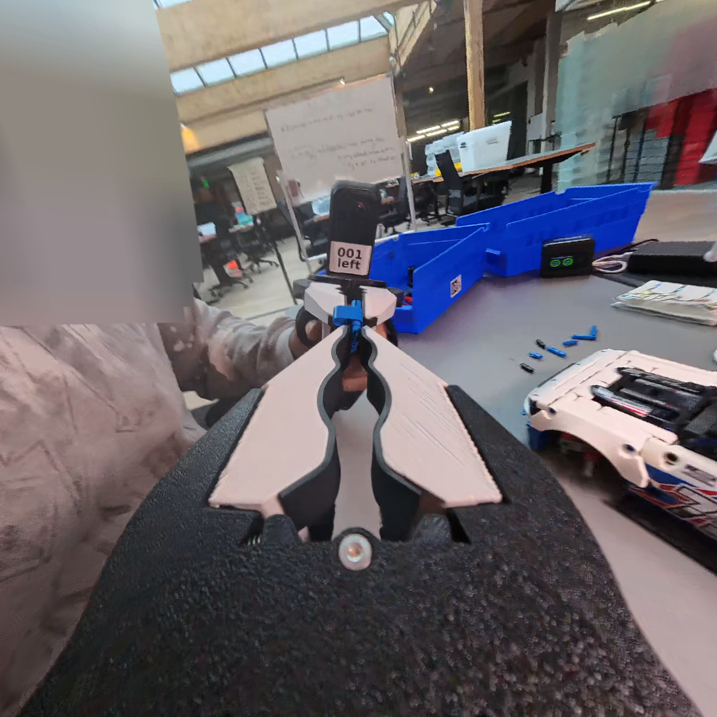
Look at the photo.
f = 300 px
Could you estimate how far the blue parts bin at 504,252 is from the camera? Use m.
Around 0.559 metres.
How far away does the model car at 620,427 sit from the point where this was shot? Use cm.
Around 19.3 centimetres.
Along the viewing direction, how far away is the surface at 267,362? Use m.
Around 0.355 metres.
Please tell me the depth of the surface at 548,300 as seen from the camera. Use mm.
Around 469 millimetres.
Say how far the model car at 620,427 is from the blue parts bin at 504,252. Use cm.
Around 45.0 centimetres.
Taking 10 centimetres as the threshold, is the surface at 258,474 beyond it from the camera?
Nope.
